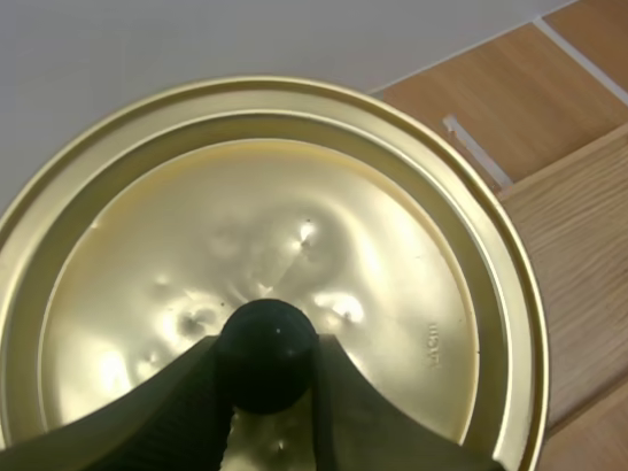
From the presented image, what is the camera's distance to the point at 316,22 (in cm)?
30.6

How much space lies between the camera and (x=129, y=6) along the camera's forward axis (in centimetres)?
22.8

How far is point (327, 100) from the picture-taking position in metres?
0.156

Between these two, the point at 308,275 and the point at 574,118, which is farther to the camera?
the point at 574,118

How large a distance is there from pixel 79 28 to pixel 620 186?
40.1 centimetres

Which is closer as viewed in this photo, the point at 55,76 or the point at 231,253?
the point at 231,253

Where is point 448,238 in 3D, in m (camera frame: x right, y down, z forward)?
(0.046, 0.001, 0.151)

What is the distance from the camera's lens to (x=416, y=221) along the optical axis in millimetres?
154

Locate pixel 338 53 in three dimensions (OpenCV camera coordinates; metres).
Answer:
(0.019, -0.141, 0.345)

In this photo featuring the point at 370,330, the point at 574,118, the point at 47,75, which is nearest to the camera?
the point at 370,330

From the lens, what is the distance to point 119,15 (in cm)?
22.9

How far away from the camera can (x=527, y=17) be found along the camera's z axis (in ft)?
1.483

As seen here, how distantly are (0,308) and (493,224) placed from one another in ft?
0.506

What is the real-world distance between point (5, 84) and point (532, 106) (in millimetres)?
407

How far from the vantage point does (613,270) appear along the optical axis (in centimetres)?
33.1

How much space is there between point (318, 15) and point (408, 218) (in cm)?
20.8

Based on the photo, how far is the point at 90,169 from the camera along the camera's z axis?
0.479 feet

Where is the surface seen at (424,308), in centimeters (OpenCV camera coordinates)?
(3.6, 2.4, 14.7)

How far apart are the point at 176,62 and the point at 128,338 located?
0.634ft

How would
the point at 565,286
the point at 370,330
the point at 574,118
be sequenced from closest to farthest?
the point at 370,330 → the point at 565,286 → the point at 574,118

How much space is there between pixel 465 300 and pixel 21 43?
0.763ft

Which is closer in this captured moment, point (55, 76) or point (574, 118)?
point (55, 76)

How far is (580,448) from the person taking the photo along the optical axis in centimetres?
28.5
